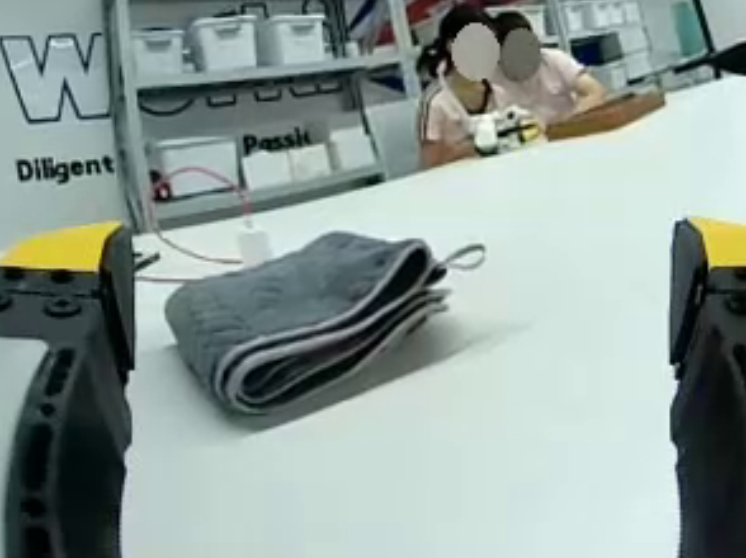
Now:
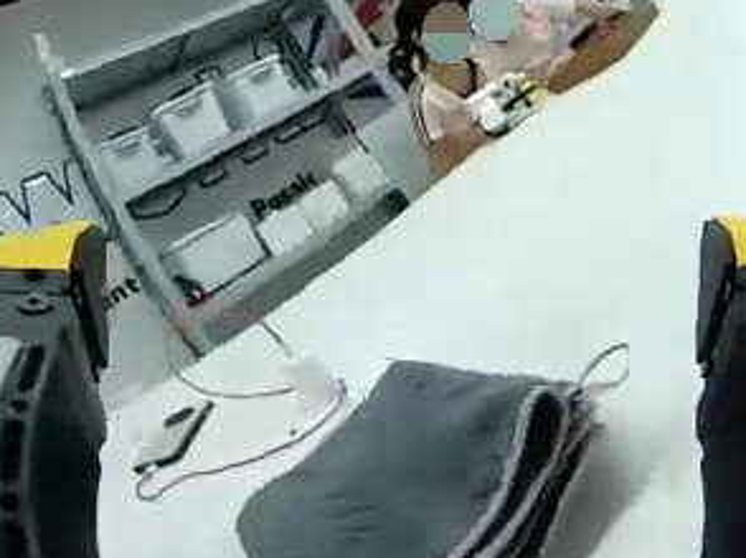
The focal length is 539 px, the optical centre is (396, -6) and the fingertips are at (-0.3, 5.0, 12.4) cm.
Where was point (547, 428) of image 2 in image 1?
[414, 271]
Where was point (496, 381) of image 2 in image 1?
[394, 243]
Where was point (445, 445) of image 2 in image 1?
[346, 269]
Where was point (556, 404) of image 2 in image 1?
[426, 257]
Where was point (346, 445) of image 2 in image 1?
[278, 265]
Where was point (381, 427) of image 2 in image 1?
[309, 258]
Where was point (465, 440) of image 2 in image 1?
[360, 267]
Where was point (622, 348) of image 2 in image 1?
[481, 254]
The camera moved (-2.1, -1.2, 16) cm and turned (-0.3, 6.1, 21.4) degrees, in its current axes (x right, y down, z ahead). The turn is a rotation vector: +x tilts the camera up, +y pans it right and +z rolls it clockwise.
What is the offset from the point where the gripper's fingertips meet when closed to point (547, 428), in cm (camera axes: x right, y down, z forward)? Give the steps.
Match in image 1: (414, 271)
Lens distortion: too large to triangulate
Depth by eye: about 16.6 cm
Right of the camera: about 6.4 cm
Down from the camera: about 18.5 cm
From the fingertips = (right, down, depth) - fingertips = (6.4, 18.5, 16.6) - (-0.3, 5.0, 12.4) = (6.7, 13.5, 4.2) cm
If I closed now, would that point be between the fingertips? no
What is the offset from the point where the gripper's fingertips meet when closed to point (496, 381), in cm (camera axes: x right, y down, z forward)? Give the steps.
Match in image 1: (394, 243)
Lens distortion: too large to triangulate
Depth by eye: about 21.6 cm
Right of the camera: about 5.0 cm
Down from the camera: about 19.6 cm
From the fingertips = (right, down, depth) - fingertips = (5.0, 19.6, 21.6) - (-0.3, 5.0, 12.4) = (5.3, 14.6, 9.2) cm
If I closed now, would that point be between the fingertips? no
